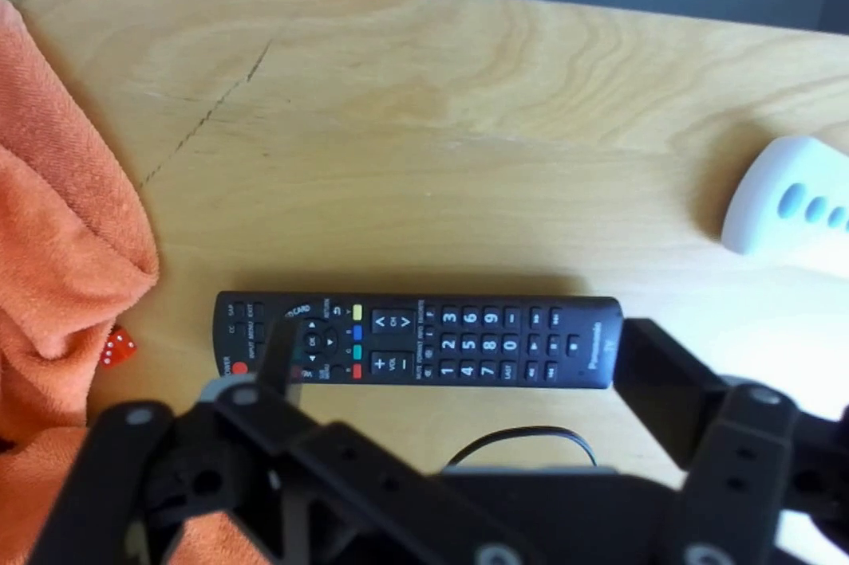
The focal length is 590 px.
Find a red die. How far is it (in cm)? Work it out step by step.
Location: (120, 347)
Edge pixels: (110, 367), (127, 332)
Size in pixels = sqrt((127 - 110)^2 + (367 - 332)^2) = 39 px
True size ≈ 2.2 cm
Depth = focal length * true size / size in pixels = 590 * 2.2 / 39 = 33.3 cm
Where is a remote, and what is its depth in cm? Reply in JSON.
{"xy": [421, 340], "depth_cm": 30.4}
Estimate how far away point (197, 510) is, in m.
0.12
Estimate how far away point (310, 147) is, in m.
0.31
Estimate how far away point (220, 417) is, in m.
0.11
